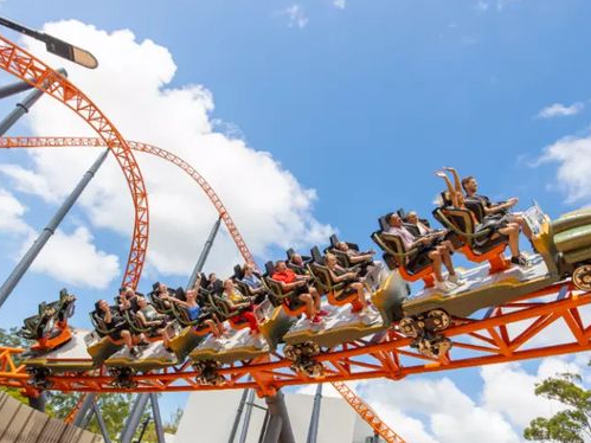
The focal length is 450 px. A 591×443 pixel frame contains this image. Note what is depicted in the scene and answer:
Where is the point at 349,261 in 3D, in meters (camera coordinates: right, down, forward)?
(0.65, 0.48, 5.30)

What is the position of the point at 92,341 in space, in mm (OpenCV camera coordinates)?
(-3367, 2019, 7531)

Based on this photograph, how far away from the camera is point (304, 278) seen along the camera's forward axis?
526 cm

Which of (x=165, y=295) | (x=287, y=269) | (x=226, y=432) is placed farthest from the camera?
(x=226, y=432)

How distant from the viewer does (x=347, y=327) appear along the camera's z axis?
466 cm

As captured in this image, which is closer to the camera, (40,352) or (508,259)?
(508,259)

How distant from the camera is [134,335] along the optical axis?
707 centimetres

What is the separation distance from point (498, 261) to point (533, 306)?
1.57 ft

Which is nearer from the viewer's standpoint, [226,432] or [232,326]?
[232,326]

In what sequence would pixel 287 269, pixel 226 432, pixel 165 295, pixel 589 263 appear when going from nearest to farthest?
1. pixel 589 263
2. pixel 287 269
3. pixel 165 295
4. pixel 226 432

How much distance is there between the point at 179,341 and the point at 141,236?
11.8m

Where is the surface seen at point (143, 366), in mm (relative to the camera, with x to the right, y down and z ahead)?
(-2267, 2188, 6729)

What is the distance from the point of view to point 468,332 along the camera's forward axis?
13.4ft

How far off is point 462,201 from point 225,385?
4.02 metres

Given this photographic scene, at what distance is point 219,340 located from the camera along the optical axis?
6042mm

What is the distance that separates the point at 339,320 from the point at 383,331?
52 cm

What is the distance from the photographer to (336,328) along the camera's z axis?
15.6ft

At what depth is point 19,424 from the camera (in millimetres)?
6398

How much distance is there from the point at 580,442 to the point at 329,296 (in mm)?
14303

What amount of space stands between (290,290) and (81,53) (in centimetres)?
525

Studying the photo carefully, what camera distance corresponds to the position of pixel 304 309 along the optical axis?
5.20 meters

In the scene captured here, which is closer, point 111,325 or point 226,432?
point 111,325

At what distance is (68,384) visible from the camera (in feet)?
26.9
